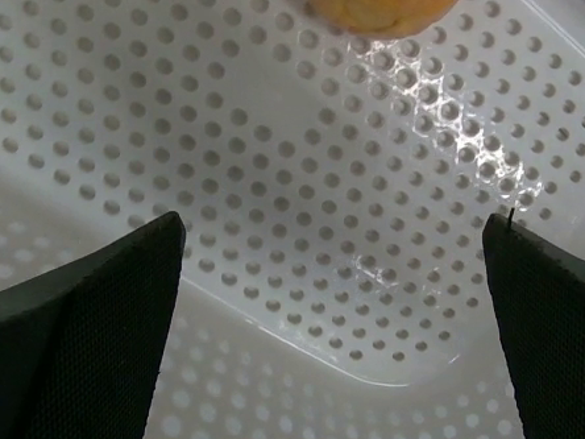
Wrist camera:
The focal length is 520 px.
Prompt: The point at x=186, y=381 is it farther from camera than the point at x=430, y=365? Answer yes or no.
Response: no

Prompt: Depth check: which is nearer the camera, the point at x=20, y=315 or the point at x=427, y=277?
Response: point at x=20, y=315

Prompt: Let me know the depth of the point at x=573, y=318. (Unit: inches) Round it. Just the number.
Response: 4

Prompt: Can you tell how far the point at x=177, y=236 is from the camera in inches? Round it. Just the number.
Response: 6

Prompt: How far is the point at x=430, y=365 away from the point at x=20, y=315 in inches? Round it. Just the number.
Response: 8

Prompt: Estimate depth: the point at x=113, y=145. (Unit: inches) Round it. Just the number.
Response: 9

